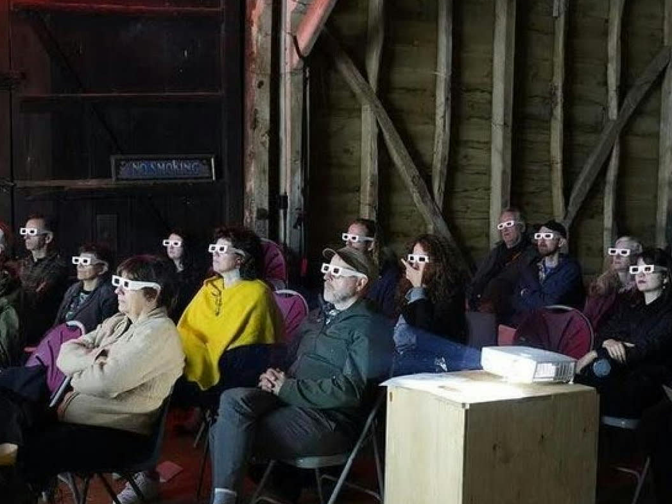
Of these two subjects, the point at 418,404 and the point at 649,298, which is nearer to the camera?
the point at 418,404

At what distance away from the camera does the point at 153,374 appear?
4.03 meters

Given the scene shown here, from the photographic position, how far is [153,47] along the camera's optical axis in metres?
7.97

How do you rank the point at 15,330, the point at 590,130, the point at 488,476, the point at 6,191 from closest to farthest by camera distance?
the point at 488,476 < the point at 15,330 < the point at 6,191 < the point at 590,130

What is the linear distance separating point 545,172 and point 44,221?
4.26 metres

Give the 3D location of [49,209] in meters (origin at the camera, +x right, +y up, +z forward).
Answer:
(-2.03, 0.30, 7.75)

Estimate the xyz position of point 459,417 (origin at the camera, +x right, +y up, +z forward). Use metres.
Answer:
(0.40, -0.54, 3.50)

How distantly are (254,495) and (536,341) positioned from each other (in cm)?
176

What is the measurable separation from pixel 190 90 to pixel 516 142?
2.78 m

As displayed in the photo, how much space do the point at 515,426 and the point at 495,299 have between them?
12.7 feet

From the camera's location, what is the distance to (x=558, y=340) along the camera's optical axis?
532 cm

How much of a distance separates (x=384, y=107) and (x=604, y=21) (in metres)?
2.20

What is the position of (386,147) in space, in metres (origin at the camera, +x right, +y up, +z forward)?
(0.40, 0.82, 8.54)

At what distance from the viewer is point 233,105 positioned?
812 centimetres

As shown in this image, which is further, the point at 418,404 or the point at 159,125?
the point at 159,125

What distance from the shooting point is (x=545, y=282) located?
6.90 metres

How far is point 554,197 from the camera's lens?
9109 mm

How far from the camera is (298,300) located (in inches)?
231

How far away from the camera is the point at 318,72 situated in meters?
8.28

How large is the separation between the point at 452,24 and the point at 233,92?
187 cm

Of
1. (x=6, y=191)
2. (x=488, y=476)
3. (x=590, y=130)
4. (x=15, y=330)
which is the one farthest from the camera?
(x=590, y=130)

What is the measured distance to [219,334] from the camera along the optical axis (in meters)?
4.97
